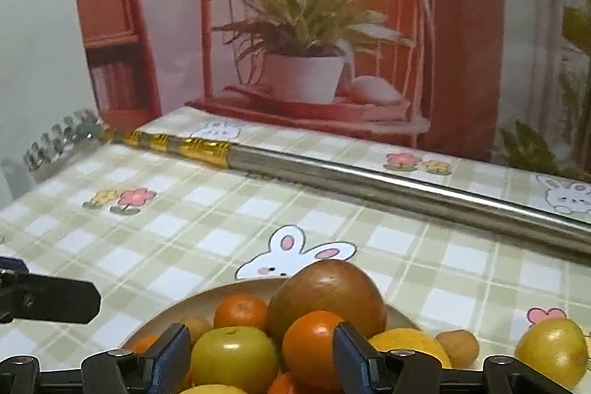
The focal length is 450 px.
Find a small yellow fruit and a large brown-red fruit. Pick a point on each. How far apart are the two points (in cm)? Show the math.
Small yellow fruit: at (552, 351), depth ≈ 20.9 cm
Large brown-red fruit: at (325, 294), depth ≈ 24.7 cm
Difference in the image plane ≈ 13.2 cm
Depth difference = 24.7 - 20.9 = 3.8 cm
Distance = √(difference in the image plane² + depth difference²) = √(13.2² + 3.8²) = 13.7 cm
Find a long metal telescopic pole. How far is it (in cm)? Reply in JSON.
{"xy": [404, 182], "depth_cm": 40.6}
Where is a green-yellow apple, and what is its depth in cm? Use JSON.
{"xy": [233, 357], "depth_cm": 22.7}
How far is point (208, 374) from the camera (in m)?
0.227
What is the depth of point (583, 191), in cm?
42.3
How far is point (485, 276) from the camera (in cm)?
32.8
